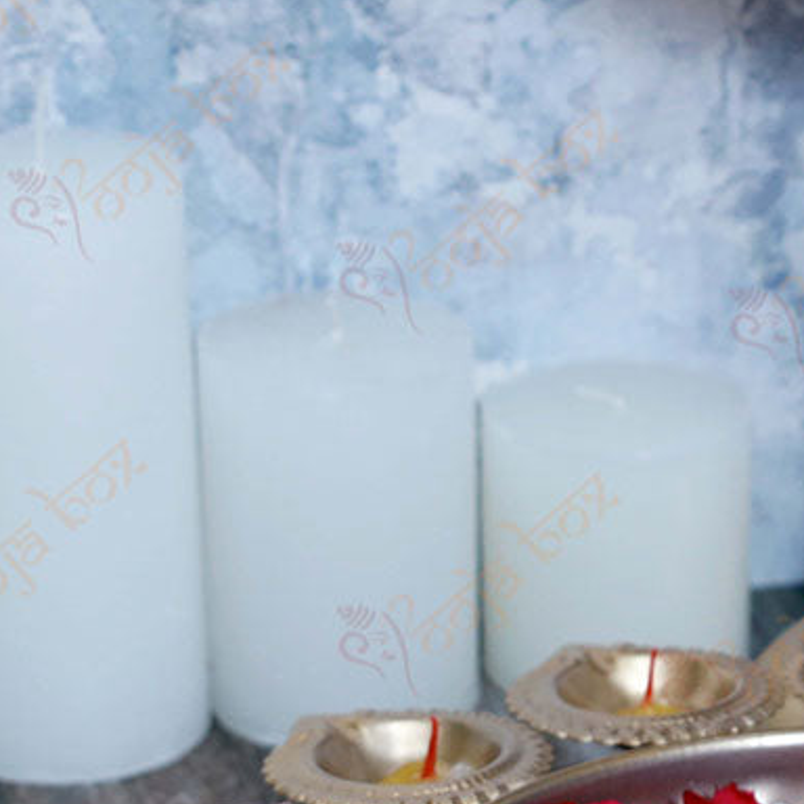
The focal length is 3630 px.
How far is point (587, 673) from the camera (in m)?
0.87
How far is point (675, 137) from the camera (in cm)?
103.7
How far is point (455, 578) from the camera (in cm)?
98.8
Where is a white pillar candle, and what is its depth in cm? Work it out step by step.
Location: (57, 449)
Edges: (32, 135), (76, 775)
Apparent size = sqrt((76 - 32)**2 + (775 - 135)**2) = 642 px
Physical size ~ 16.4 cm
Distance = focal length * physical size / apparent size = 3630 * 16.4 / 642 = 92.7 cm
